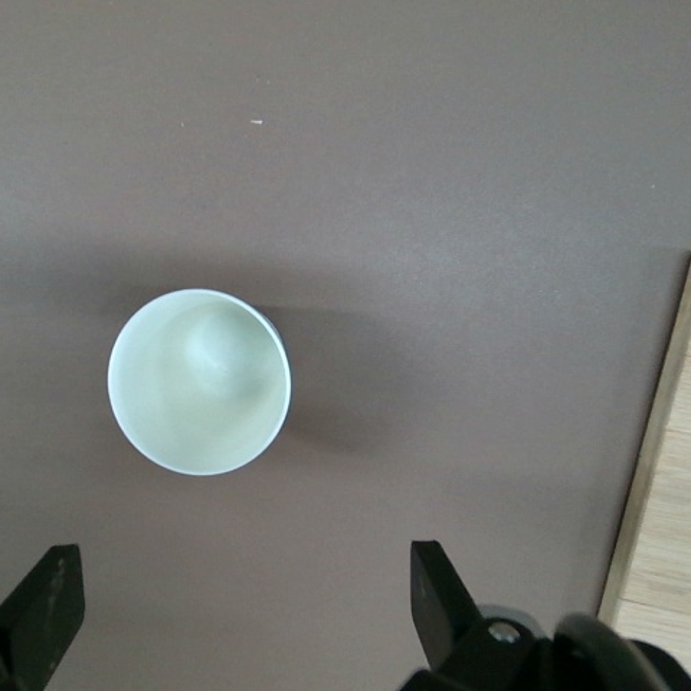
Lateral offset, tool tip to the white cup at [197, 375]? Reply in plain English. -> To line the gripper up with the white cup at [197, 375], it needs to move 3.2 centimeters left.
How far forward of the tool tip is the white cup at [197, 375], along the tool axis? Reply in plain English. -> Projected onto the approach axis, the distance from the fingertips to the white cup at [197, 375] comes to 13.3 centimeters.
